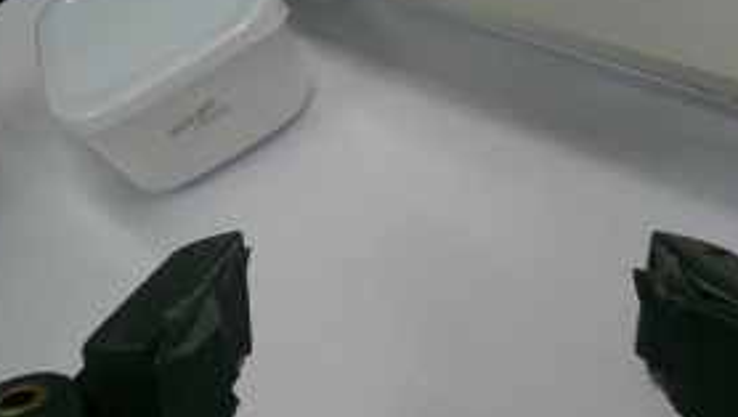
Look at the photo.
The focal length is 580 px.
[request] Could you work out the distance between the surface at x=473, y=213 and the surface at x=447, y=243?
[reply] ~1.7 cm
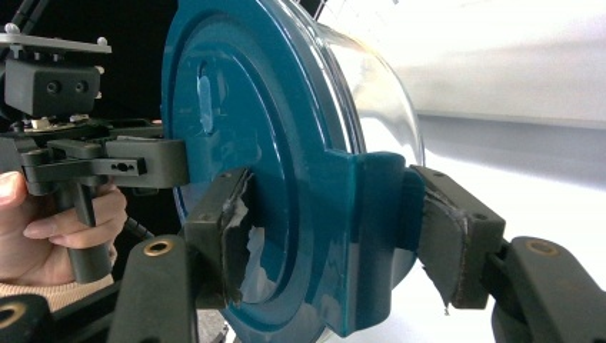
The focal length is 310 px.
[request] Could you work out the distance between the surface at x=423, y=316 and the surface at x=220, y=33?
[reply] ~25.6 cm
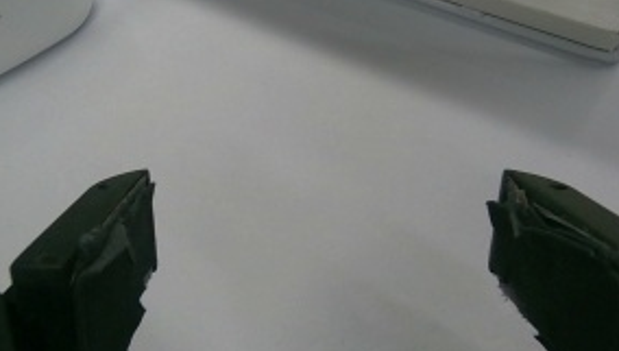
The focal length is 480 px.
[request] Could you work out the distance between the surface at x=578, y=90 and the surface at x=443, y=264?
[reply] ~8.9 cm
